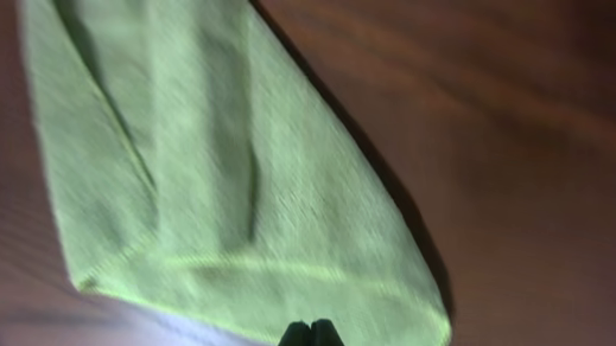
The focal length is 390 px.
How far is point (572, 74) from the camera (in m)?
0.200
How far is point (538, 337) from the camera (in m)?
0.213
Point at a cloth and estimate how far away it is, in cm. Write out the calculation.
Location: (230, 223)
Opposite edges: (190, 317), (275, 38)
Span in the image = sqrt((275 - 190)**2 + (317 - 38)**2) = 292 px
Actual span ~ 17.1 cm
Depth = focal length * actual span / span in the image = 390 * 17.1 / 292 = 22.8 cm
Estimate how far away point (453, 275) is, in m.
0.216
